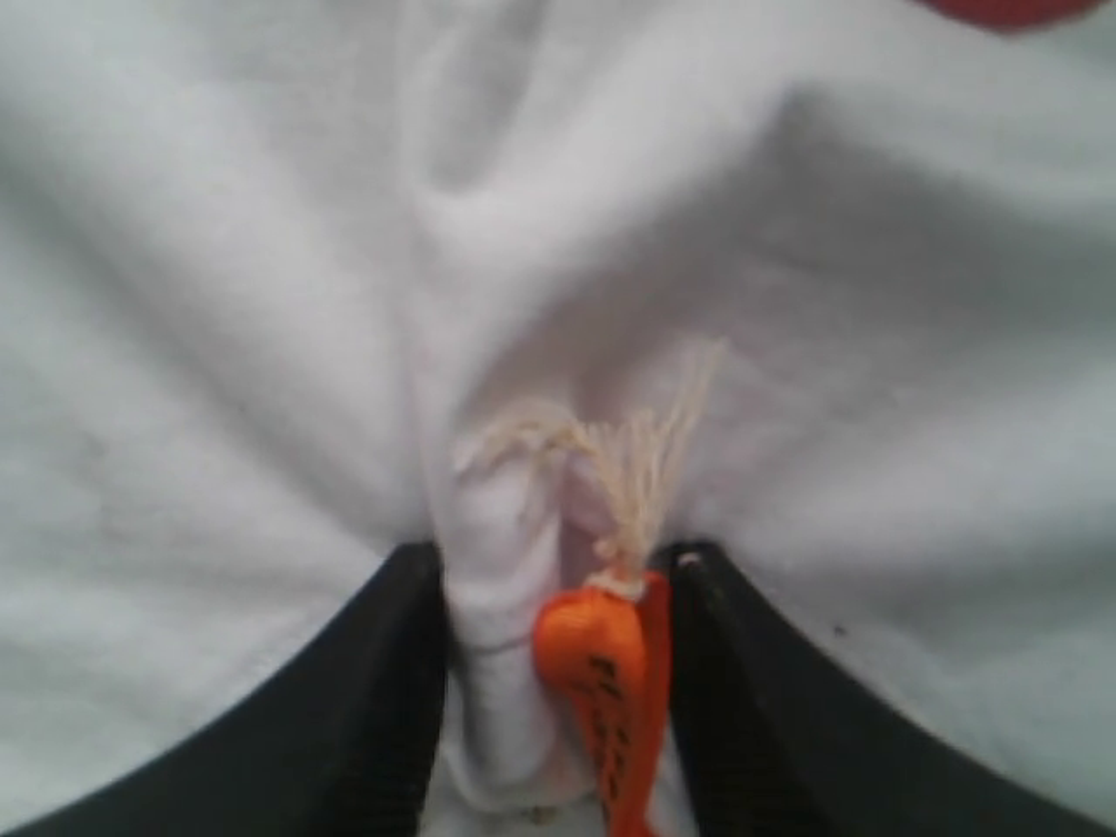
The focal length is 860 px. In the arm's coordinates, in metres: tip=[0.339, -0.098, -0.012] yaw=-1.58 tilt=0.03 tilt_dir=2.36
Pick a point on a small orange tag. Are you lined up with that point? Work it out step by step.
Small orange tag: at (600, 687)
Going straight down, the gripper lands at: (566, 609)
Offset right in the image: about 0.005 m
Offset up in the image: about 0.001 m
Image right, in the arm's axes = (cos(yaw), sin(yaw)) = (cos(-1.58), sin(-1.58)) = (-0.009, -1.000)
Image up, in the arm's axes = (-sin(yaw), cos(yaw)) = (1.000, -0.009)
Move = offset right * image right + offset up * image up = 0.005 * (-0.009, -1.000) + 0.001 * (1.000, -0.009) = (0.001, -0.005) m
Goal = tip + move = (0.339, -0.098) + (0.001, -0.005) = (0.340, -0.103) m
Length of the move = sqrt(0.001^2 + (-0.005)^2) = 0.005 m
Lined up (within 0.02 m)? 0.005 < 0.02, so yes
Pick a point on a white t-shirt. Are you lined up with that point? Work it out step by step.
White t-shirt: at (229, 313)
Going straight down, the gripper lands at: (566, 609)
Offset right in the image: about -0.041 m
Offset up in the image: about 0.043 m
Image right, in the arm's axes = (cos(yaw), sin(yaw)) = (cos(-1.58), sin(-1.58)) = (-0.009, -1.000)
Image up, in the arm's axes = (-sin(yaw), cos(yaw)) = (1.000, -0.009)
Move = offset right * image right + offset up * image up = -0.041 * (-0.009, -1.000) + 0.043 * (1.000, -0.009) = (0.043, 0.041) m
Goal = tip + move = (0.339, -0.098) + (0.043, 0.041) = (0.382, -0.057) m
Length of the move = sqrt(0.043^2 + 0.041^2) = 0.059 m
Lined up (within 0.02 m)? 0.059 >= 0.02, so no
